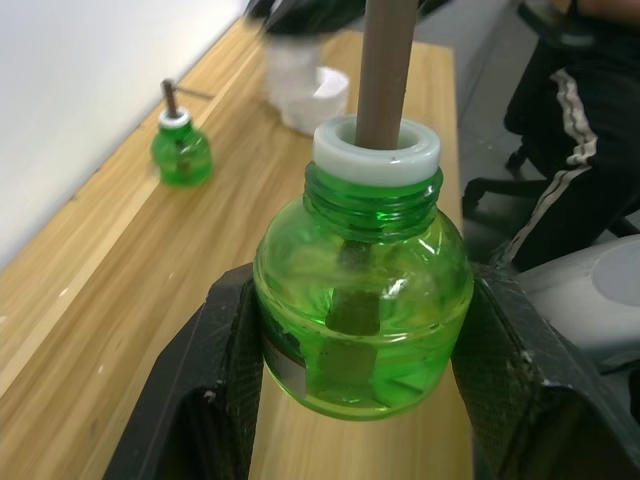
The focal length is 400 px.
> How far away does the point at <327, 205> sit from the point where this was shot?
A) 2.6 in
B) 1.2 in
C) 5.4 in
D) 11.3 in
A)
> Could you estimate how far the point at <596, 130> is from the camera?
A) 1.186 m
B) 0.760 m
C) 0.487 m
B)
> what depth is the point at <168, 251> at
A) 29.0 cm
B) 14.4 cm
A)
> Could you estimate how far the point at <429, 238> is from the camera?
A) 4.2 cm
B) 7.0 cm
B)
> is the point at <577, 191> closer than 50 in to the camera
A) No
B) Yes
B)
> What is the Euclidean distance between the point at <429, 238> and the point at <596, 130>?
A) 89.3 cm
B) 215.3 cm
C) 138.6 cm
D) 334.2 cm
A)
